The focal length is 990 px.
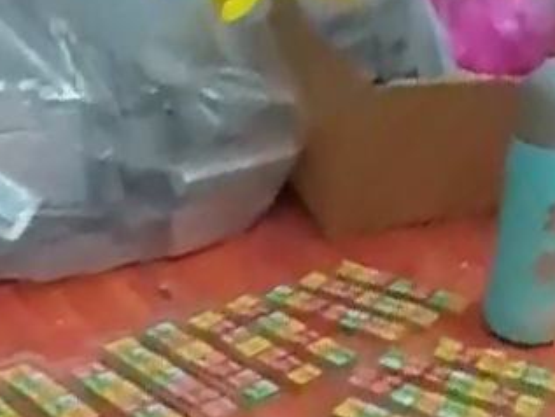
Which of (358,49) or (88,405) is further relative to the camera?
(358,49)

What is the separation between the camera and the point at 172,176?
0.85 meters

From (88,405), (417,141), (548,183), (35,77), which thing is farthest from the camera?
(417,141)

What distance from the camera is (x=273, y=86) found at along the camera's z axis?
101.5cm

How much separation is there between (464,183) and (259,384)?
0.36 meters

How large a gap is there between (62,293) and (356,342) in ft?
0.86

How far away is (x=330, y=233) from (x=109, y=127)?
0.23m

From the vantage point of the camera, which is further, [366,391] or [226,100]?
[226,100]

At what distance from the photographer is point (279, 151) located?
905 mm

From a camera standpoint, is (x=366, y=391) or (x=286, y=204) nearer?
(x=366, y=391)

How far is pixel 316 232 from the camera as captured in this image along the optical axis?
3.166ft

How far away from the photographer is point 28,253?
2.724 ft

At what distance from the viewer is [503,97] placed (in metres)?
0.92

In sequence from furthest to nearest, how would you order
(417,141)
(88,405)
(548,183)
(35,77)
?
(417,141) → (35,77) → (548,183) → (88,405)

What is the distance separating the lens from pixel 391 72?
2.877 feet

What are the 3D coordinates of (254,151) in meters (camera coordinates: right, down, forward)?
(-0.020, -0.051, 0.892)

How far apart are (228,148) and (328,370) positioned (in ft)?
0.78

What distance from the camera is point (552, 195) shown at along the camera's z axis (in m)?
0.72

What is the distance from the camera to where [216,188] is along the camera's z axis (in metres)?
0.89

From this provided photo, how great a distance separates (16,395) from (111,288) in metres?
0.21

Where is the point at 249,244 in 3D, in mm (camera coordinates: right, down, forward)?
(-26, 34, 934)

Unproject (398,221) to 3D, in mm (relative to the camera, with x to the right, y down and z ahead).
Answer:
(118, 13, 974)

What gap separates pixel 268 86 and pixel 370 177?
0.513ft
